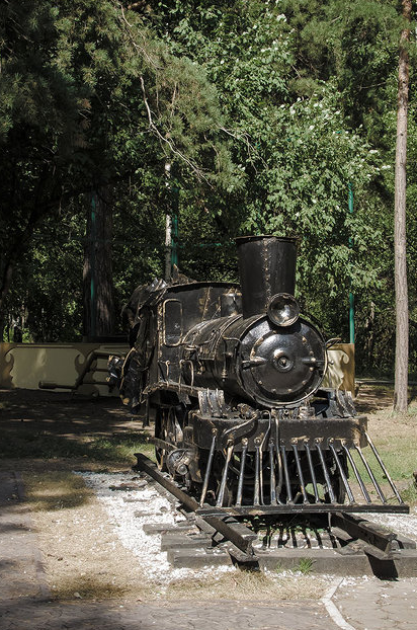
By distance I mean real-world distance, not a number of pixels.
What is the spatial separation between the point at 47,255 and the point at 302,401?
23294mm

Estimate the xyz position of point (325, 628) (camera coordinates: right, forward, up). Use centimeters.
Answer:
(72, 482, -192)

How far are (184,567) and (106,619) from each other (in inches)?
47.2

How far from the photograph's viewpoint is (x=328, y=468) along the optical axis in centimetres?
759

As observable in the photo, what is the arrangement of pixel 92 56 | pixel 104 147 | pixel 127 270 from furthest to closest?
pixel 127 270 → pixel 104 147 → pixel 92 56

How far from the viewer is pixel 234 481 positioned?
26.3 feet

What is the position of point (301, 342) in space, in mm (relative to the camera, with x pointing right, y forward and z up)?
(891, 7535, -268)

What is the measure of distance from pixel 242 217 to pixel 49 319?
20302mm

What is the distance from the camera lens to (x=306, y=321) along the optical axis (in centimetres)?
761

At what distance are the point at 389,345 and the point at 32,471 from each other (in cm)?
2790

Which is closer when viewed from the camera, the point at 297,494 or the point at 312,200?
the point at 297,494

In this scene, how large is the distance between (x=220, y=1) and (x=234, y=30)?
114cm

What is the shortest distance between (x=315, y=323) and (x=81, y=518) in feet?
10.0

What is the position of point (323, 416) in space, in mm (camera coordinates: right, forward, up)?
(1126, 7687, -997)

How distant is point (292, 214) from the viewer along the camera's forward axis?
1625 centimetres

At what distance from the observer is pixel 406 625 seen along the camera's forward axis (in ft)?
16.1

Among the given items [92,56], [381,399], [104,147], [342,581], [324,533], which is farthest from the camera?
[381,399]

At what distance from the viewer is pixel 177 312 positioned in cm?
985

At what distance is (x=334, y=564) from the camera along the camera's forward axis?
6.06m

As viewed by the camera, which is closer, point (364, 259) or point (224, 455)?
point (224, 455)

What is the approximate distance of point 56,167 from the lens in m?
16.4

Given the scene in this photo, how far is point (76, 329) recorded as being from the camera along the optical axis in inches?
1401

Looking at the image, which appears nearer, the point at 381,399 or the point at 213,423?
the point at 213,423
